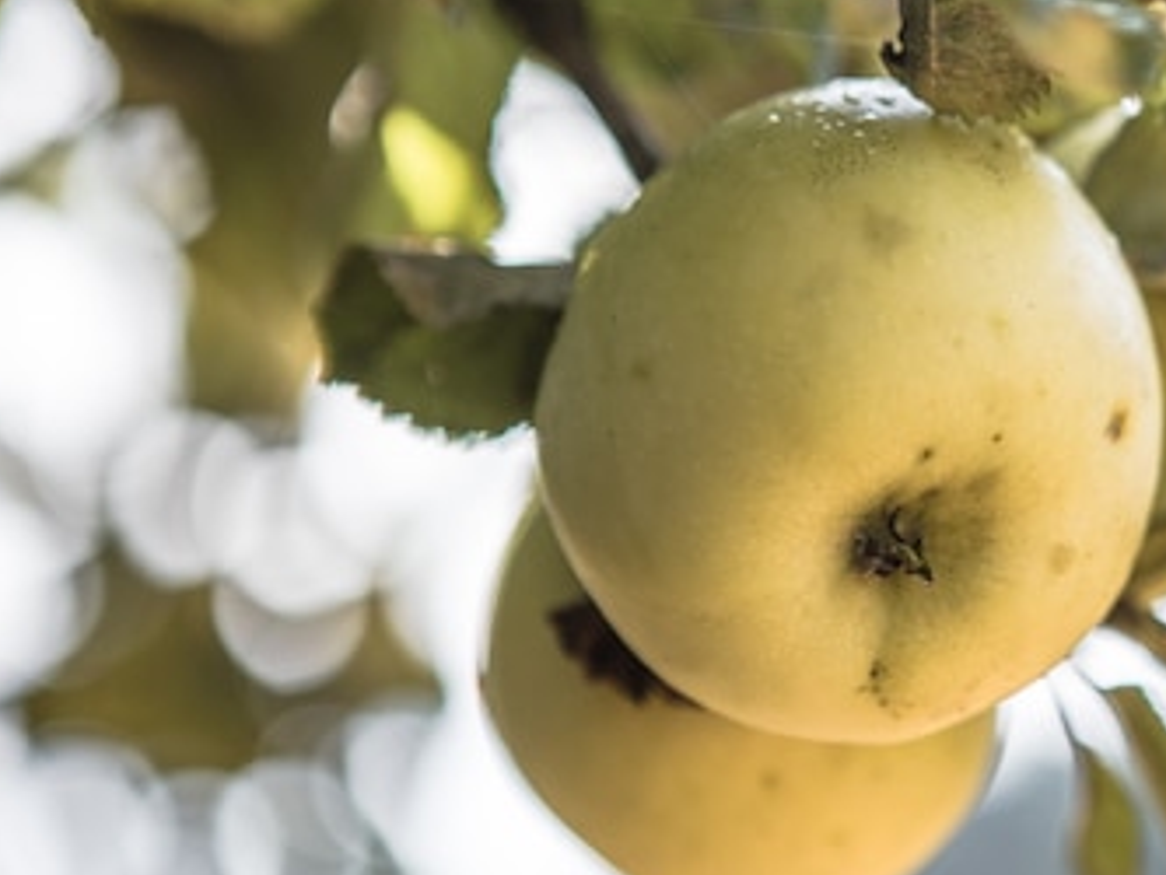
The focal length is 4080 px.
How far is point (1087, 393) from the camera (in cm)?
41.6
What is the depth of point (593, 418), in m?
0.414
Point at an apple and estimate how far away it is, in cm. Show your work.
Pixel: (852, 418)
Opposite edges: (824, 740), (880, 82)
Size in the image = √((880 - 824)² + (740 - 82)²) = 660 px
Real size ≈ 6.7 cm
Depth = focal length · real size / size in the image = 4080 · 6.7 / 660 = 41.4 cm
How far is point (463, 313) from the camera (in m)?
0.449
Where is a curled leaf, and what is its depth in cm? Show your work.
Pixel: (442, 334)
Opposite edges: (320, 316), (547, 351)
Size in the image = √((547 - 320)² + (351 - 316)²) = 230 px
Real size ≈ 2.6 cm
Depth = focal length · real size / size in the image = 4080 · 2.6 / 230 = 46.1 cm
